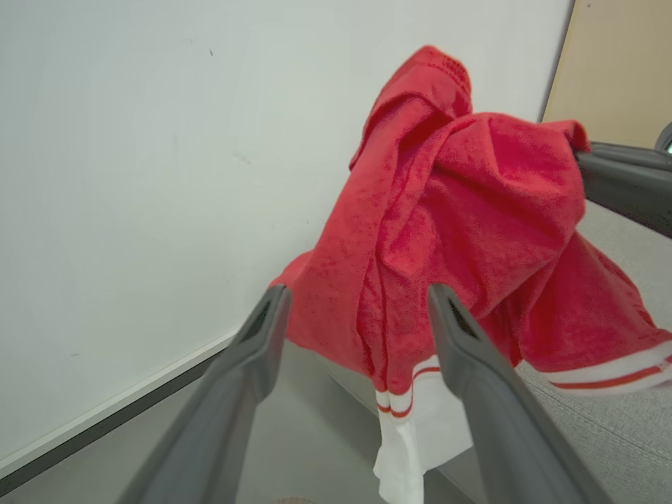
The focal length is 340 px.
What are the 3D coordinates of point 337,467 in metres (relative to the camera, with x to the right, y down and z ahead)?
(0.002, 0.394, 0.601)

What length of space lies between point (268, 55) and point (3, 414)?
71.4 centimetres

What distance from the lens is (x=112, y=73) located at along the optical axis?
1.515 ft

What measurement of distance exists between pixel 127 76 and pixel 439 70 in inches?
19.78

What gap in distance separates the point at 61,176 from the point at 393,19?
69.9 cm

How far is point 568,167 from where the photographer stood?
0.124m

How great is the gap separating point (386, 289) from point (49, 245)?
21.41 inches

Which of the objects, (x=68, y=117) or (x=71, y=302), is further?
(x=71, y=302)

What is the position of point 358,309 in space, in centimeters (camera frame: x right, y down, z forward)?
(0.9, 2.3, 13.6)

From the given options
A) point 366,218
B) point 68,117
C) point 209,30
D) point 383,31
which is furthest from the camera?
point 383,31

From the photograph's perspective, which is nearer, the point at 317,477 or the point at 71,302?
the point at 71,302

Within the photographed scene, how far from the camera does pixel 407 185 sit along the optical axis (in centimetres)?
13.2

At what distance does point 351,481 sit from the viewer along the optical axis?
579mm

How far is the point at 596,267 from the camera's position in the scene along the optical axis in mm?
151

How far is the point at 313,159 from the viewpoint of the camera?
753mm

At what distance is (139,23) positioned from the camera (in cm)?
46.1

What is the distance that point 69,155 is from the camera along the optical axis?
46.2 centimetres

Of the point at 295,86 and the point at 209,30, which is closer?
the point at 209,30

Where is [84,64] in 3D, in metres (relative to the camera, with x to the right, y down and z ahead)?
(-0.316, -0.236, 0.438)

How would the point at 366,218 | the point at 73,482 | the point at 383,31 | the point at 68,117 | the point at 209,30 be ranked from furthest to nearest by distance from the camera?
the point at 383,31, the point at 73,482, the point at 209,30, the point at 68,117, the point at 366,218

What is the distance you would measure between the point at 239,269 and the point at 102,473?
1.454 ft

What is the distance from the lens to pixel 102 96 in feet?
1.521

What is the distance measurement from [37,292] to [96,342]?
129 mm
